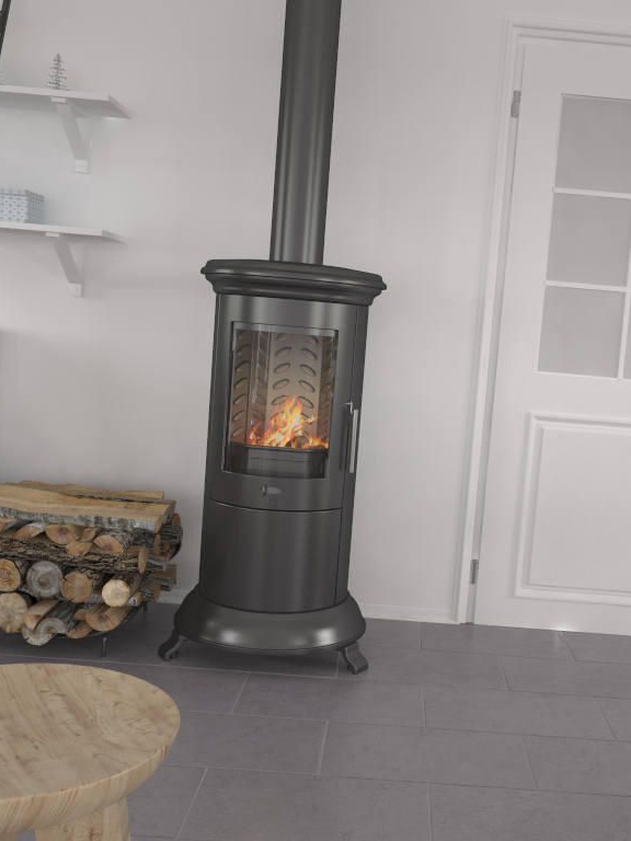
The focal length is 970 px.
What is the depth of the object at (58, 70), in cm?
310.1
